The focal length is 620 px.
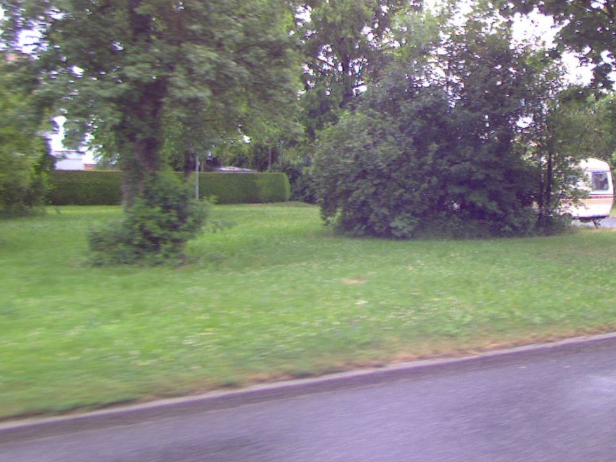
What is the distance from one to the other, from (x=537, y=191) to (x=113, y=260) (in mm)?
11057

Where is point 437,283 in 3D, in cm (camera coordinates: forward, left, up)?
(707, -149, -58)

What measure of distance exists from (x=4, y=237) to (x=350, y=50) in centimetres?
3091

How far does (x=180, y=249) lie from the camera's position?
39.3 ft

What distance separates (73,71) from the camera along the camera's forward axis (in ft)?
36.5

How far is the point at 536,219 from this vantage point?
16.1 meters

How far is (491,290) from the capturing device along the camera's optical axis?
6635 mm

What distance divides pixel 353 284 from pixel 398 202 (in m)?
8.30

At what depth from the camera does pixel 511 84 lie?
14.8 meters

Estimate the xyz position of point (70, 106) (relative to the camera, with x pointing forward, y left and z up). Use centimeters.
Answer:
(1035, 366, 189)

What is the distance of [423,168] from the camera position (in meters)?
15.2

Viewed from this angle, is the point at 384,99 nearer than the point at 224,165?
Yes

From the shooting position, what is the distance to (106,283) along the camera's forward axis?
26.3ft

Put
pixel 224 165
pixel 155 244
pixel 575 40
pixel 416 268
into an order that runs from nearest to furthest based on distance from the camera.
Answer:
pixel 416 268, pixel 575 40, pixel 155 244, pixel 224 165

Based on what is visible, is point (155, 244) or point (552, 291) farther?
point (155, 244)

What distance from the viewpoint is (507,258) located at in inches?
362

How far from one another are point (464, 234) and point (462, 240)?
163cm

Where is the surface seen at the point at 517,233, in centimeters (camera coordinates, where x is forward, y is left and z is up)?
(1380, -480, -7)

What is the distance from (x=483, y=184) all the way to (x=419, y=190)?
1.59 m

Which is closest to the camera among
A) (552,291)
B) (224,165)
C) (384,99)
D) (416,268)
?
(552,291)

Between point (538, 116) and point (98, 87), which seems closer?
point (98, 87)

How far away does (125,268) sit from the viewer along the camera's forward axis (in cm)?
976

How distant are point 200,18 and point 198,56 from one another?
76cm
